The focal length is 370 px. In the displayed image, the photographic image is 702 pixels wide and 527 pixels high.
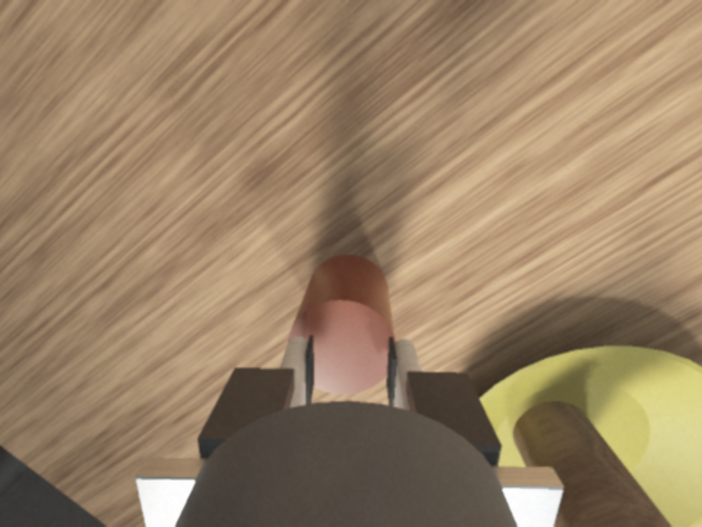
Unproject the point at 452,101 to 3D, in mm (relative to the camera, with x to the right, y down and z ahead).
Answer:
(49, -78, 178)

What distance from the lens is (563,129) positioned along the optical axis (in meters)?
0.180

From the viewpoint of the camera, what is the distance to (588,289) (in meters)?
0.207

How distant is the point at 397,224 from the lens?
0.654 ft

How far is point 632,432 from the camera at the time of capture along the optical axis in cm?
23.4

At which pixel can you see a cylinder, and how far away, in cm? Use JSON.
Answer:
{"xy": [347, 324], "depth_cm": 15.3}

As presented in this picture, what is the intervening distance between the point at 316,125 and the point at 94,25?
0.113 metres

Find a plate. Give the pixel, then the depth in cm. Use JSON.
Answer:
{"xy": [639, 419], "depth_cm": 23.0}

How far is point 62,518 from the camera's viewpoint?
457 millimetres

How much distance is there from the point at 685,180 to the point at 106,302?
0.325 metres

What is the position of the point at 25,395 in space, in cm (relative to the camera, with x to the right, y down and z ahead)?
(-22.1, 9.0, 24.9)

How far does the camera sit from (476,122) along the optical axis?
0.181m

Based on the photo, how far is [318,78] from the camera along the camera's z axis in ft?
0.580

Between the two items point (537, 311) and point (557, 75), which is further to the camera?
point (537, 311)

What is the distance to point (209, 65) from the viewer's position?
0.177 meters

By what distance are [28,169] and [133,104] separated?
72 millimetres

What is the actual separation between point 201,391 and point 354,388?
13.0 cm
